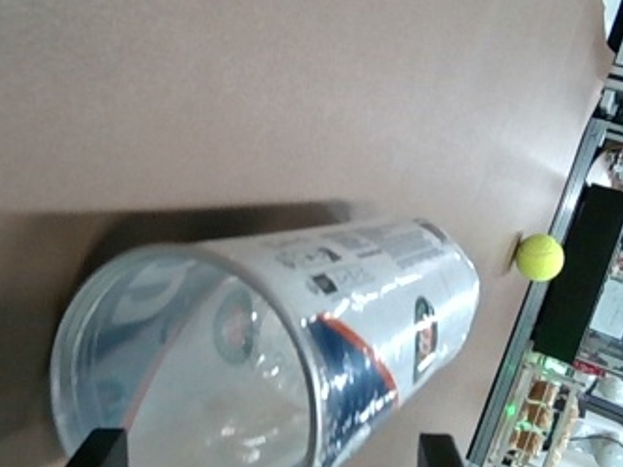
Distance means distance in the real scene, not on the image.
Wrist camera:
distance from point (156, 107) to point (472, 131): 383 millimetres
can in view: yes
